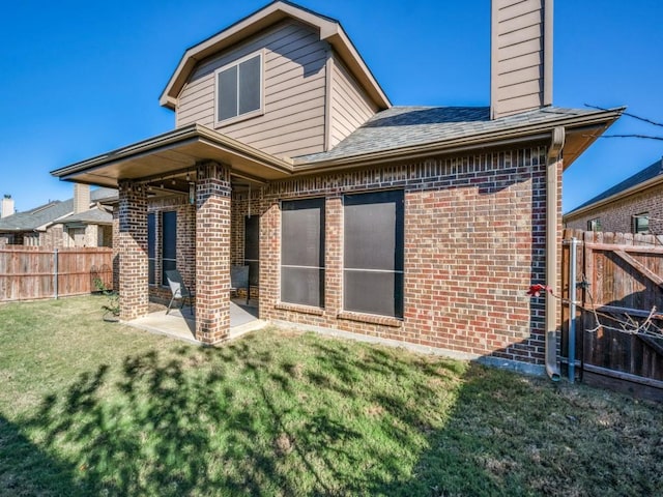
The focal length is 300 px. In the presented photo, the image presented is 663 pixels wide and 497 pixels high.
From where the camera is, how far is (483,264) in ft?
14.1

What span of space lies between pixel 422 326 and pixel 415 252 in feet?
3.83

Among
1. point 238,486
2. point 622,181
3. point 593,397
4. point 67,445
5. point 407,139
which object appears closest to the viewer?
point 238,486

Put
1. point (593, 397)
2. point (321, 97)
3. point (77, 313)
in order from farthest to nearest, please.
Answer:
point (77, 313) > point (321, 97) > point (593, 397)

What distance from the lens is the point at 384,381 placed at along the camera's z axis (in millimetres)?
3756

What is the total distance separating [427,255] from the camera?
15.4 ft

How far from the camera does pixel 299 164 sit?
5539 millimetres

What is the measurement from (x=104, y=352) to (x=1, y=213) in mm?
32224

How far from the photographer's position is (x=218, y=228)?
5.01 metres

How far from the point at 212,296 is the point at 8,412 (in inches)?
97.5

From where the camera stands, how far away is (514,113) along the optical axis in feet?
15.5

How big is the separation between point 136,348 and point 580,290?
21.2 ft

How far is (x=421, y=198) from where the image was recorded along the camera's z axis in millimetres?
4742

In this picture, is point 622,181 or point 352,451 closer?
point 352,451

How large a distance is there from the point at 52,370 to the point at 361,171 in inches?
211

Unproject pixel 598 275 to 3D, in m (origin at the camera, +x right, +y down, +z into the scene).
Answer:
(3.34, 0.34, 3.80)

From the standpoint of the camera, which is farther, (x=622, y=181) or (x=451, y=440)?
(x=622, y=181)

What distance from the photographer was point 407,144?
15.3 ft

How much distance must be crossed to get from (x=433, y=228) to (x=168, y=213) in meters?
7.74

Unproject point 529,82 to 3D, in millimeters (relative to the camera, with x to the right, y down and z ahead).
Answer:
(3031, -2541, 4637)

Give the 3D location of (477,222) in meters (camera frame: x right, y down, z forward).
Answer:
(2.08, -0.38, 4.34)

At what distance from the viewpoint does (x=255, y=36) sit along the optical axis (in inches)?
280

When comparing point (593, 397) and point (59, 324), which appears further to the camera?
point (59, 324)
